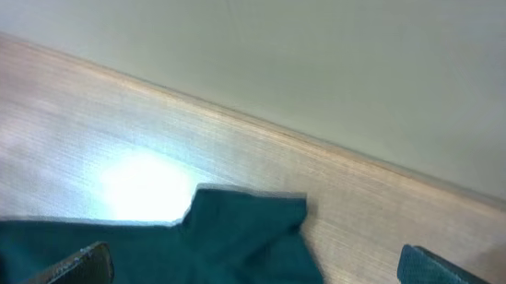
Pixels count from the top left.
Q: How far past the fingertips, in the pointing direction, is the garment at (x=224, y=264)? (Unit: inches)
A: 7.4 inches
Q: lateral/vertical alignment correction for the garment at (x=224, y=264)
(Unit: inches)
A: 1.8 inches left, 7.7 inches down
